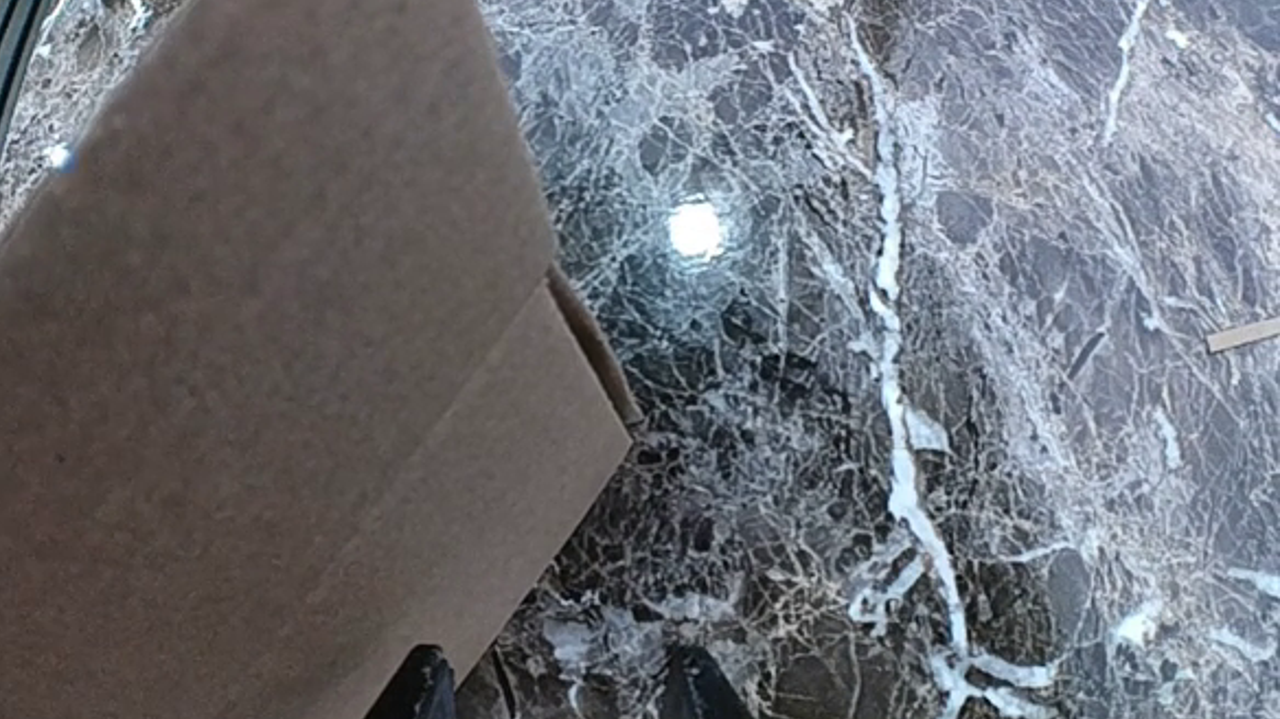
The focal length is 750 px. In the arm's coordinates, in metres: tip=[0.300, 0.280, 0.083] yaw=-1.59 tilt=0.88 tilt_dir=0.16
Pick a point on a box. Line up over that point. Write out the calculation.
Box: pixel (268, 411)
Going straight down, the gripper lands at: (628, 650)
Gap right in the image ≈ -0.012 m
Gap up in the image ≈ 0.025 m
Image right, in the arm's axes = (cos(yaw), sin(yaw)) = (cos(-1.59), sin(-1.59)) = (-0.019, -1.000)
Image up, in the arm's axes = (-sin(yaw), cos(yaw)) = (1.000, -0.019)
Move = gap right · image right + gap up · image up = -0.012 · (-0.019, -1.000) + 0.025 · (1.000, -0.019) = (0.025, 0.012) m
New position = tip + move = (0.300, 0.280) + (0.025, 0.012) = (0.325, 0.292) m
Length of the move = √(0.025² + 0.012²) = 0.028 m
Already lined up (within 0.02 m)? 0.028 ≥ 0.02, so no
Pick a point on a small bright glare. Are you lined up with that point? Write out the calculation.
Small bright glare: pixel (693, 224)
Going straight down, the gripper lands at: (628, 650)
Gap right in the image ≈ 0.020 m
Gap up in the image ≈ 0.105 m
Image right, in the arm's axes = (cos(yaw), sin(yaw)) = (cos(-1.59), sin(-1.59)) = (-0.019, -1.000)
Image up, in the arm's axes = (-sin(yaw), cos(yaw)) = (1.000, -0.019)
Move = gap right · image right + gap up · image up = 0.020 · (-0.019, -1.000) + 0.105 · (1.000, -0.019) = (0.105, -0.022) m
New position = tip + move = (0.300, 0.280) + (0.105, -0.022) = (0.405, 0.258) m
Length of the move = √(0.105² + (-0.022)²) = 0.107 m
Lined up (within 0.02 m)? 0.107 ≥ 0.02, so no
